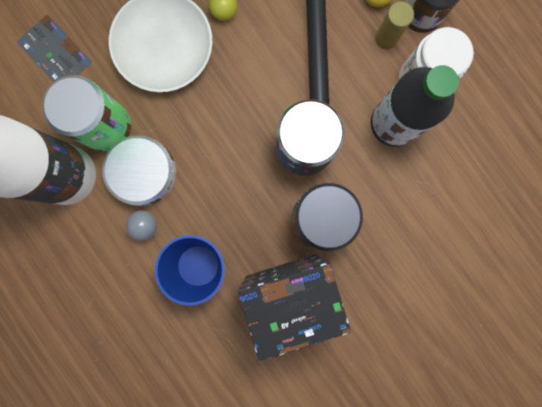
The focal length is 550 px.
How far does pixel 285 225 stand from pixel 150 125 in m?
0.21

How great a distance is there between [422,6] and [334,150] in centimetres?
21.3

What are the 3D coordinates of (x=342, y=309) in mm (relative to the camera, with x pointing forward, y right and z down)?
(519, 67, 99)

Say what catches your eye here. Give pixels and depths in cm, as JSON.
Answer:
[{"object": "bowl", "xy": [160, 41], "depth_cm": 71.0}, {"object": "card", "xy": [53, 50], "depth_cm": 71.2}, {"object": "box", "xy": [292, 306], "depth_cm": 51.9}]

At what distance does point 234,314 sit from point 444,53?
397mm

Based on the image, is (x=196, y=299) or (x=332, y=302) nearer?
(x=332, y=302)

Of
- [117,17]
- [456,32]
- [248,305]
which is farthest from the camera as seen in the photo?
[117,17]

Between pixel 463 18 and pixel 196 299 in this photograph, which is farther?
pixel 463 18

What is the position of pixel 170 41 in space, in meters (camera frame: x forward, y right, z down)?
(0.710, -0.129, -0.207)

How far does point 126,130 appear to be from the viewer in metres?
0.69

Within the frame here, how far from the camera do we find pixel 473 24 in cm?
71.5

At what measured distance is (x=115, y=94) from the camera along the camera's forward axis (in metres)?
0.71

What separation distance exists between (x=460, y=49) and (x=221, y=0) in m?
0.29

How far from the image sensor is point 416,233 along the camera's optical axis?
702mm

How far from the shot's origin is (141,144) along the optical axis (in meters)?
0.67

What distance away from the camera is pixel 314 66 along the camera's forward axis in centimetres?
68.8

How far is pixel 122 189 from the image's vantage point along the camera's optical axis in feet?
2.20

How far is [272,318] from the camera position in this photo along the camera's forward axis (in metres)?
0.52
